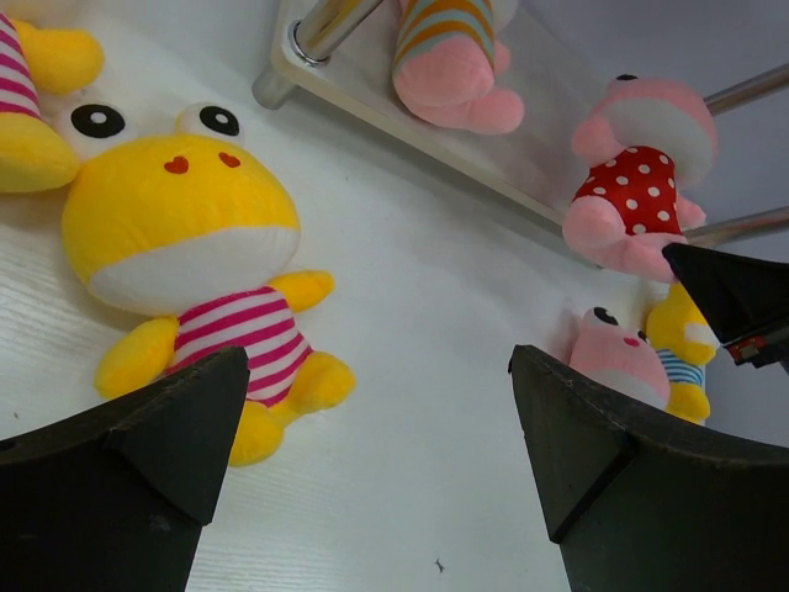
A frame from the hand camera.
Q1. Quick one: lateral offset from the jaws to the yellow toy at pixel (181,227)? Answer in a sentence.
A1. I need to move sideways to line up with the yellow toy at pixel (181,227), and the move is 94 millimeters left.

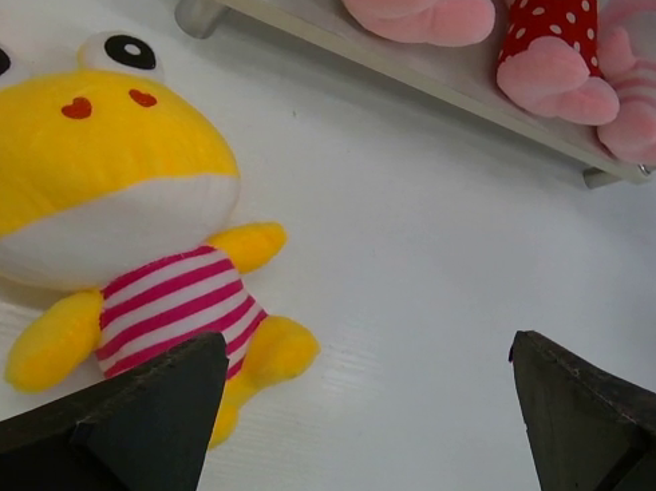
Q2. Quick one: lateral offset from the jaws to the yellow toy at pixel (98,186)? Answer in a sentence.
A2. I need to move sideways to line up with the yellow toy at pixel (98,186), and the move is 109 millimeters left.

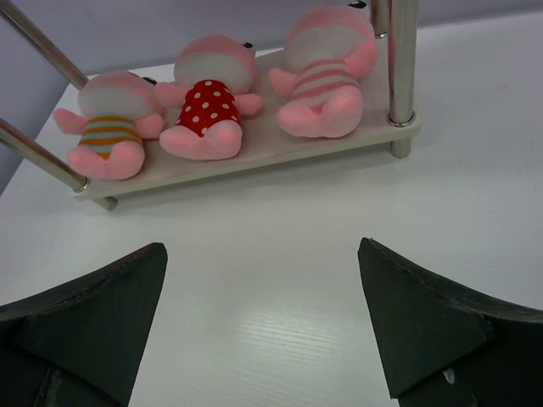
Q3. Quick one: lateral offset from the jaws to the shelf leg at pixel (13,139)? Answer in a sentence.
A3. I need to move sideways to line up with the shelf leg at pixel (13,139), and the move is 310 millimeters left.

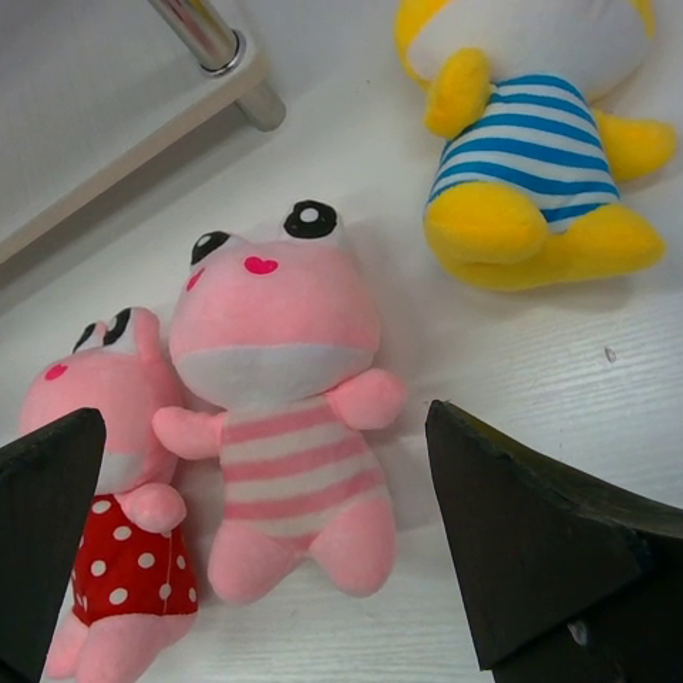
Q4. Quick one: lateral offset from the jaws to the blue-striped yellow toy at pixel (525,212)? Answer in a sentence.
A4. I need to move sideways to line up with the blue-striped yellow toy at pixel (525,212), and the move is 102 millimeters right.

